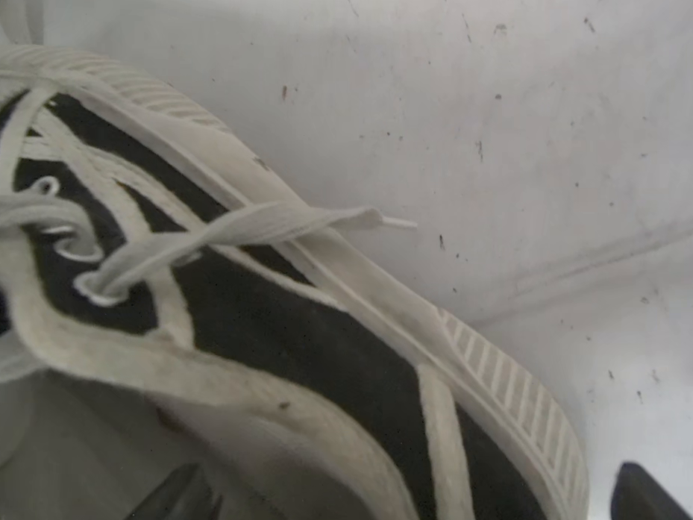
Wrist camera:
distance from camera to the spot at (615, 37): 142 mm
range the spot at (459, 238) to the spot at (328, 27): 87 mm
measured distance the spot at (615, 37) to the spot at (541, 307): 83 mm
nearer of the spot at (541, 307) and the spot at (328, 27): The spot at (541, 307)
camera proximity the spot at (692, 69) vs the spot at (183, 38): The spot at (692, 69)
the spot at (459, 238) depth (from camera): 166 mm
lens-to-spot at (577, 21) distance: 146 mm
